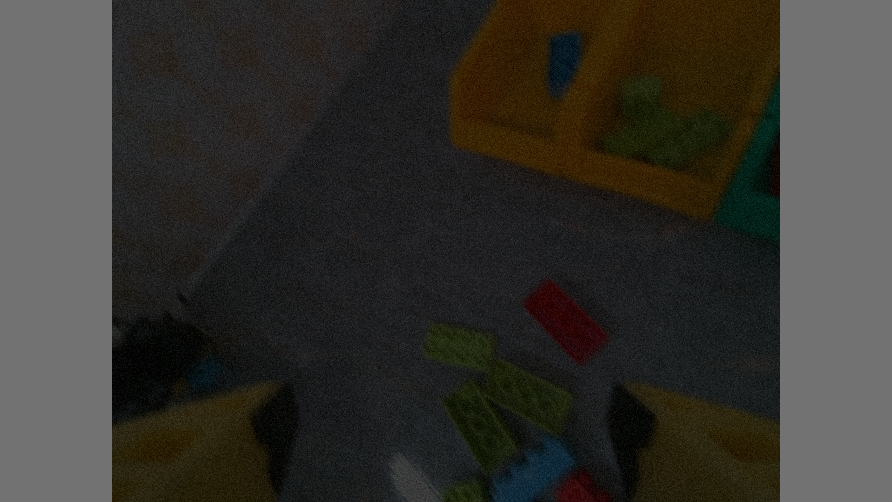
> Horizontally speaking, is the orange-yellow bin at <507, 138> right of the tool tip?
yep
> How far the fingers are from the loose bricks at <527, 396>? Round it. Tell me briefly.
25 cm, roughly.
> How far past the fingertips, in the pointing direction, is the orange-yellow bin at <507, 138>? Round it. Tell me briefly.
The orange-yellow bin at <507, 138>: 31 cm.
